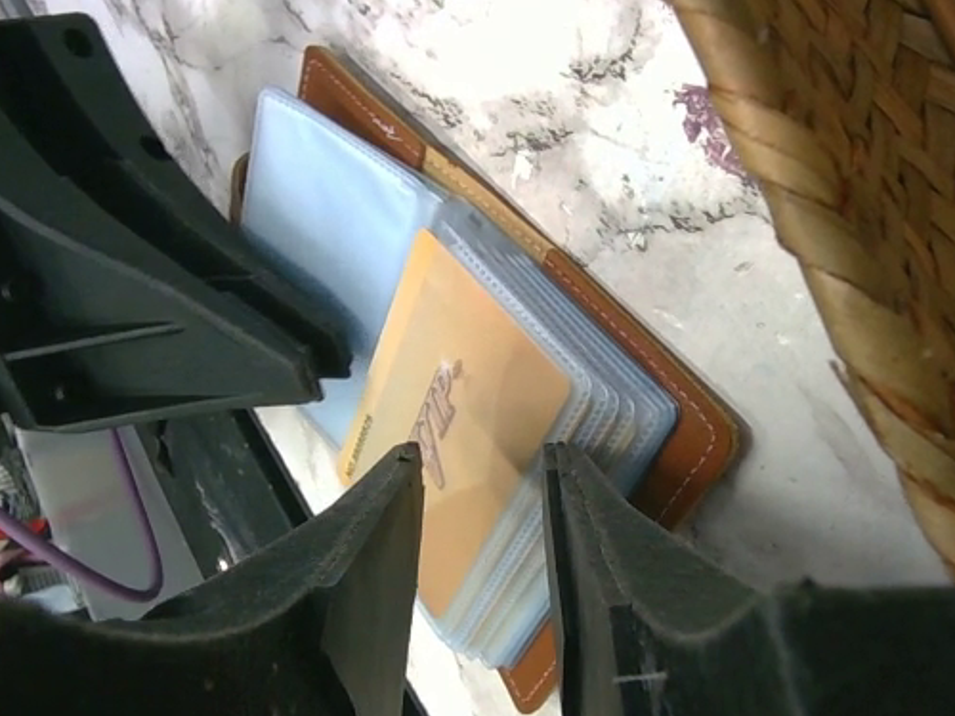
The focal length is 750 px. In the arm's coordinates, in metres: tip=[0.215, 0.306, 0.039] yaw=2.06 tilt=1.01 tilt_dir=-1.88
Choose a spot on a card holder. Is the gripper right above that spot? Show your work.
Card holder: pixel (698, 453)
Where the gripper would land: (525, 450)
Offset right in the picture ≈ 0.033 m
Offset up in the picture ≈ 0.005 m
Picture right, in the arm's axes = (cos(yaw), sin(yaw)) = (cos(2.06), sin(2.06)) = (-0.470, 0.883)
Picture up, in the arm's axes = (-sin(yaw), cos(yaw)) = (-0.883, -0.470)
Move = offset right × picture right + offset up × picture up = 0.033 × (-0.470, 0.883) + 0.005 × (-0.883, -0.470) = (-0.020, 0.027) m
Target = tip + move = (0.215, 0.306) + (-0.020, 0.027) = (0.195, 0.333) m
Distance to move = √((-0.020)² + 0.027²) = 0.034 m
Lined up (within 0.02 m)? 0.034 ≥ 0.02, so no
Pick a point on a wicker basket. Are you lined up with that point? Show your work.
Wicker basket: pixel (923, 119)
Where the gripper would land: (525, 450)
Offset right in the picture ≈ 0.071 m
Offset up in the picture ≈ 0.061 m
Picture right, in the arm's axes = (cos(yaw), sin(yaw)) = (cos(2.06), sin(2.06)) = (-0.470, 0.883)
Picture up, in the arm's axes = (-sin(yaw), cos(yaw)) = (-0.883, -0.470)
Move = offset right × picture right + offset up × picture up = 0.071 × (-0.470, 0.883) + 0.061 × (-0.883, -0.470) = (-0.087, 0.034) m
Target = tip + move = (0.215, 0.306) + (-0.087, 0.034) = (0.128, 0.340) m
Distance to move = √((-0.087)² + 0.034²) = 0.093 m
Lined up (within 0.02 m)? 0.093 ≥ 0.02, so no
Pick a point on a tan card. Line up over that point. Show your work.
Tan card: pixel (465, 386)
Where the gripper would land: (525, 450)
Offset right in the picture ≈ -0.019 m
Offset up in the picture ≈ 0.010 m
Picture right, in the arm's axes = (cos(yaw), sin(yaw)) = (cos(2.06), sin(2.06)) = (-0.470, 0.883)
Picture up, in the arm's axes = (-sin(yaw), cos(yaw)) = (-0.883, -0.470)
Move = offset right × picture right + offset up × picture up = -0.019 × (-0.470, 0.883) + 0.010 × (-0.883, -0.470) = (0.000, -0.021) m
Target = tip + move = (0.215, 0.306) + (0.000, -0.021) = (0.215, 0.285) m
Distance to move = √(0.000² + (-0.021)²) = 0.021 m
Lined up before the move (within 0.02 m)? 0.021 ≥ 0.02, so no
